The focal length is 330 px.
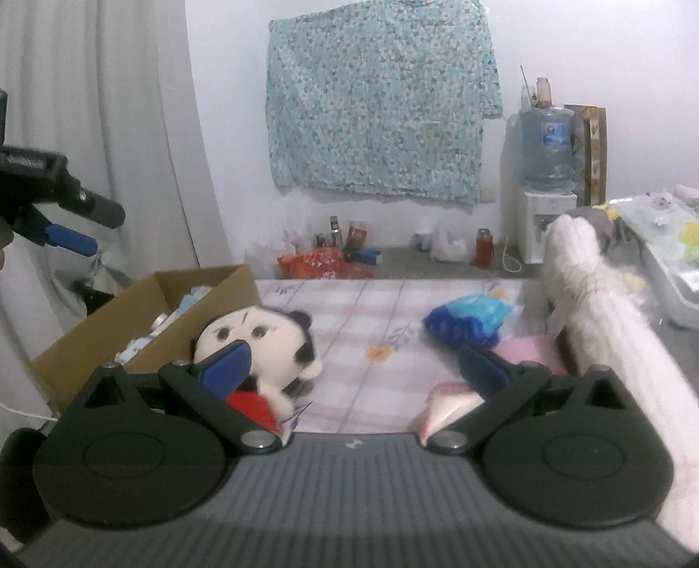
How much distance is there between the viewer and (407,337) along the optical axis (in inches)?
18.89

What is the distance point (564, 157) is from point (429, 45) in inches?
35.15

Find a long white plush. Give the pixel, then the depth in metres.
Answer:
[612,331], 0.253 metres

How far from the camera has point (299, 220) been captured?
6.608 feet

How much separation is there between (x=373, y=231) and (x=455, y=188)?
1.796ft

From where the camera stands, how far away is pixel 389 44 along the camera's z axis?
1.411m

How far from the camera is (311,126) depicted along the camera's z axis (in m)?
1.719

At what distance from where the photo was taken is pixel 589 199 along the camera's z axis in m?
1.346

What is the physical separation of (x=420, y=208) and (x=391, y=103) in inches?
23.96

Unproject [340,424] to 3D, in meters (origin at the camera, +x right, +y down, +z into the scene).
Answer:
(-0.014, 0.172, 0.352)

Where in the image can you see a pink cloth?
(529, 349)

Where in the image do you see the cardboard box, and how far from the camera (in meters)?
[109,323], 0.549 meters

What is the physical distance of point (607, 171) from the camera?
129.1cm

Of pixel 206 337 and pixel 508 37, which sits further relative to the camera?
pixel 508 37

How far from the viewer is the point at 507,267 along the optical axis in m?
1.511

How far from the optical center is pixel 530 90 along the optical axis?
1.303m

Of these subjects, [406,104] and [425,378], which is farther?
[406,104]

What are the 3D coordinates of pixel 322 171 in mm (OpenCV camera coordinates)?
(-178, -607, 1820)

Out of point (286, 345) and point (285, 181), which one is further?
point (285, 181)

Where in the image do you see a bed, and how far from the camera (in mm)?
(349, 306), 585 mm

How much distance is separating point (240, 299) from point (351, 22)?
1667mm
